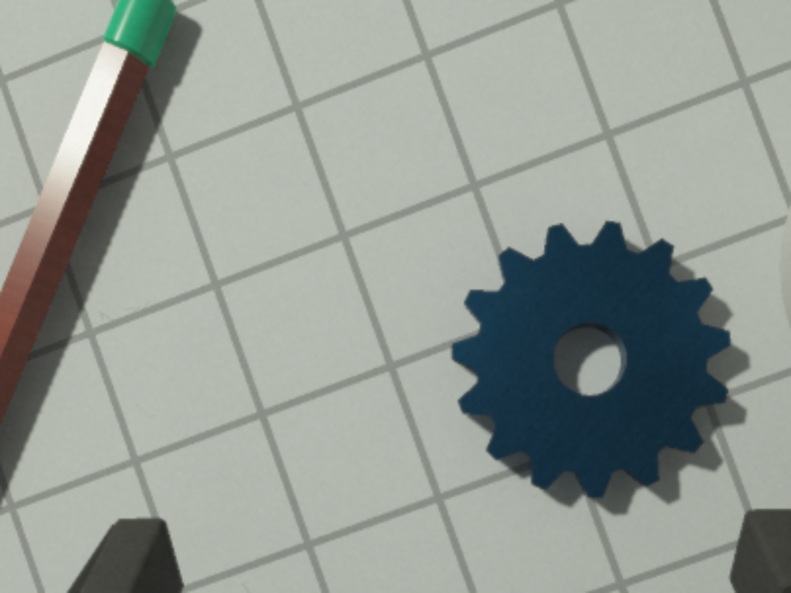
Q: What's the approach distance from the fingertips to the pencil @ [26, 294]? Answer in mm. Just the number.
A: 54
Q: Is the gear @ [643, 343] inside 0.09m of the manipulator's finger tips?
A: yes
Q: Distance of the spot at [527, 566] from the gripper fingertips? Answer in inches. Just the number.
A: 1.6
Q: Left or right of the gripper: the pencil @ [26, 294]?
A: left
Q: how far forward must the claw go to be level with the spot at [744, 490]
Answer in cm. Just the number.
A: 3.1
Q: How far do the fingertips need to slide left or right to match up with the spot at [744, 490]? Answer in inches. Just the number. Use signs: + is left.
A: -2.3
